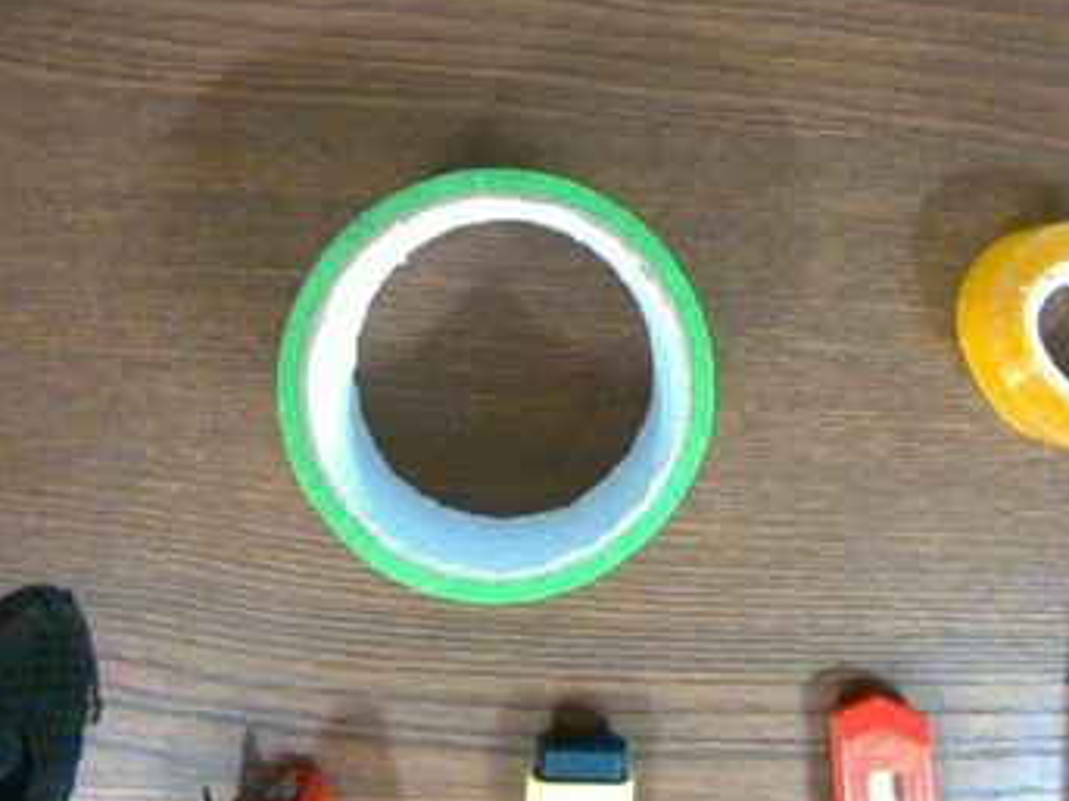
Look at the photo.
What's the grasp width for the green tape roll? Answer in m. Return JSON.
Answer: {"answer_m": 0.090}
